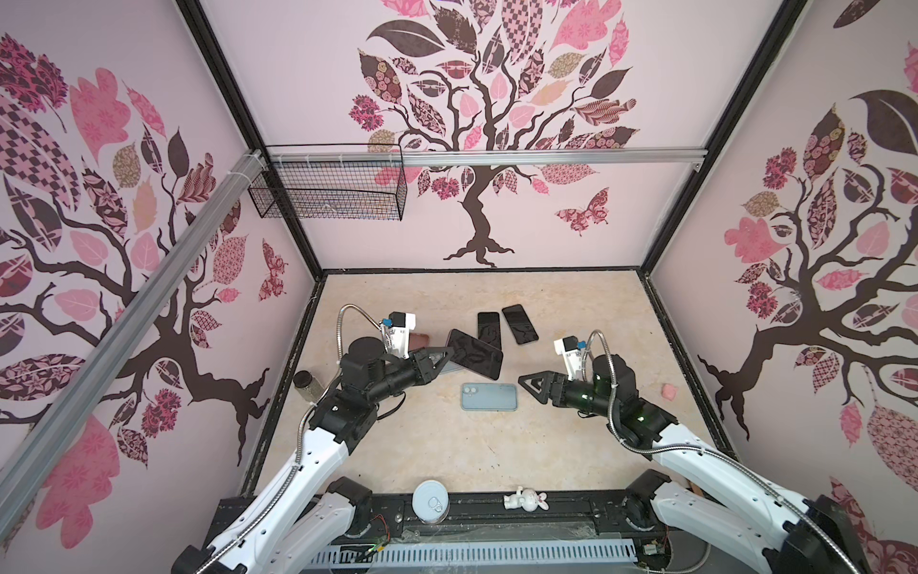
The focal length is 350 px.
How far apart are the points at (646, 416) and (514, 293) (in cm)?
63.4
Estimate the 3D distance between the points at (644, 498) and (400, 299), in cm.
84.7
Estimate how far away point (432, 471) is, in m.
0.816
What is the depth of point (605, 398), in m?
0.629
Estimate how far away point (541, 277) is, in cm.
122.4
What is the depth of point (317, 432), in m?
0.518
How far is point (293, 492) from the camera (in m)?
0.453
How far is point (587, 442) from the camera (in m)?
0.864
